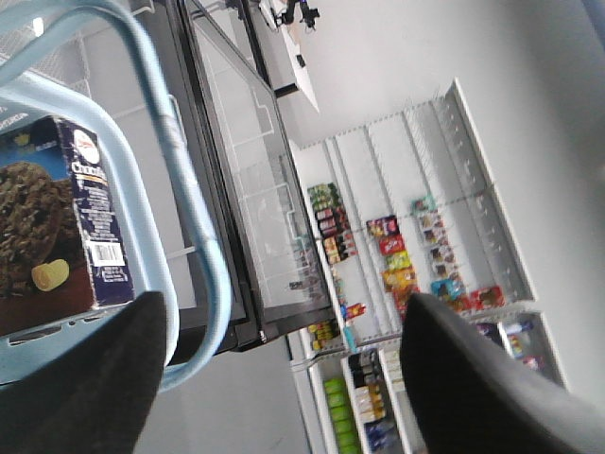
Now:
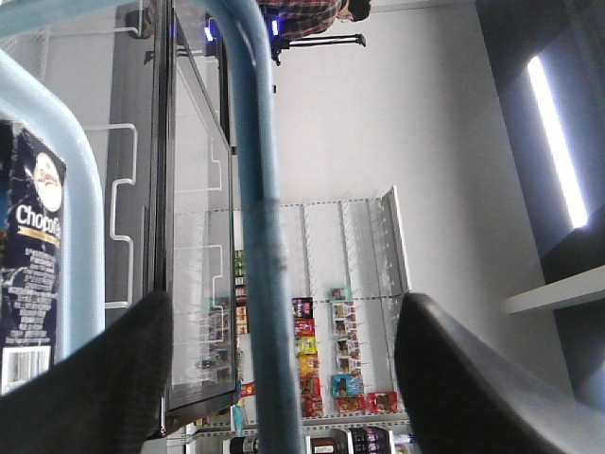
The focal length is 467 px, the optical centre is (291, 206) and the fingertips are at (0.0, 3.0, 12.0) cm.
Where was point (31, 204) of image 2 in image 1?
[79, 161]
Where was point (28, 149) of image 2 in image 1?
[67, 129]
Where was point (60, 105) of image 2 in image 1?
[82, 98]
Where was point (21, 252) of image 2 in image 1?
[82, 188]
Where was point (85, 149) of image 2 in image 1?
[109, 121]
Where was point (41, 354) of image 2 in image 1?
[114, 247]
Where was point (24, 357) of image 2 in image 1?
[103, 248]
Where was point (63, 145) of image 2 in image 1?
[92, 122]
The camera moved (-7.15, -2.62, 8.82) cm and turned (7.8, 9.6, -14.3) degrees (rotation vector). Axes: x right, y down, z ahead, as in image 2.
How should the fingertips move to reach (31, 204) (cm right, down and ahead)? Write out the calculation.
Match in image 1: (79, 161)
Lens distortion: small
With the camera's turn undone = (79, 161) rotated by (-7.8, -9.6, 14.3) degrees = (-8, 158)
Disparity in y = 158 − 204 = -46 px
Pixels from centre = 158 − 206 = -48 px
Depth = (focal length × move down − pixels from centre × move ahead) / disparity = (467 × (-2.62) − (-48) × 8.82) / (-46) = (-1223.54 − (-423.36)) / (-46) = -800.18 / (-46) = 17.4 cm
Right of the camera = (x − centre x) × depth / focal length = (31 − 291) × 17.4 / 467 = -9.7 cm
Down from the camera = (y − centre y) × depth / focal length = (204 − 206) × 17.4 / 467 = -0.1 cm
From the fingertips = (right, down, depth) − fingertips = (-9.7, -0.1, 17.4) − (0.0, 3.0, 12.0) = (-9.7, -3.1, 5.4) cm
Between the fingers? no
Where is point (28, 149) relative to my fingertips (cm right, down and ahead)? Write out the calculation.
Match in image 1: (67, 129)
Lens distortion: small
With the camera's turn undone = (67, 129) rotated by (-7.8, -9.6, 14.3) degrees = (-10, 122)
Disparity in x = -10 − 28 = -38 px
Pixels from centre = -10 − 291 = -301 px
Depth = (focal length × move right − pixels from centre × move ahead) / disparity = (467 × (-7.15) − (-301) × 8.82) / (-38) = (-3339.05 − (-2654.82)) / (-38) = -684.23 / (-38) = 18.0 cm
Right of the camera = (x − centre x) × depth / focal length = (28 − 291) × 18.0 / 467 = -10.1 cm
Down from the camera = (y − centre y) × depth / focal length = (149 − 206) × 18.0 / 467 = -2.2 cm
From the fingertips = (right, down, depth) − fingertips = (-10.1, -2.2, 18.0) − (0.0, 3.0, 12.0) = (-10.1, -5.2, 6.0) cm
Between the fingers? no
